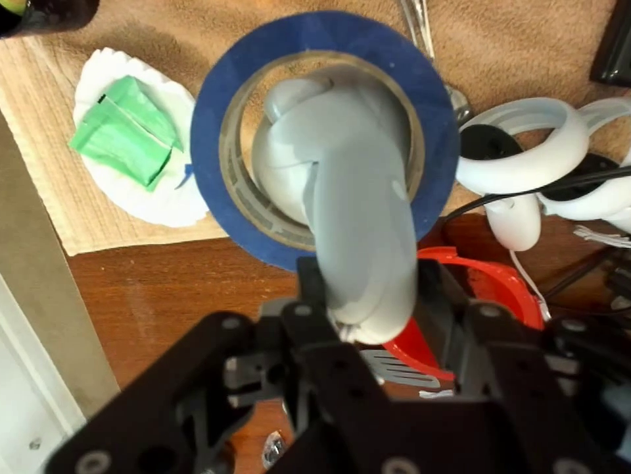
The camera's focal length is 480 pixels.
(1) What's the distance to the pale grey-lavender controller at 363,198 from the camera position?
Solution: About 160 millimeters
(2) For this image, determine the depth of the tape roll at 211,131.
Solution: About 191 millimeters
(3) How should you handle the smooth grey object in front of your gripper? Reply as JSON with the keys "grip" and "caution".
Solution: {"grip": "hold it gently but firmly around its long part", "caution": "its smooth surface may slip, so lift it slowly"}
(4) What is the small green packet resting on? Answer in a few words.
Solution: a white scalloped dish
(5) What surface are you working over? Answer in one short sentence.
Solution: It is a reddish-brown wooden surface partly covered by a tan towel.
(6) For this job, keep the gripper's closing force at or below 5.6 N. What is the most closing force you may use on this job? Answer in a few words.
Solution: 5.6 N
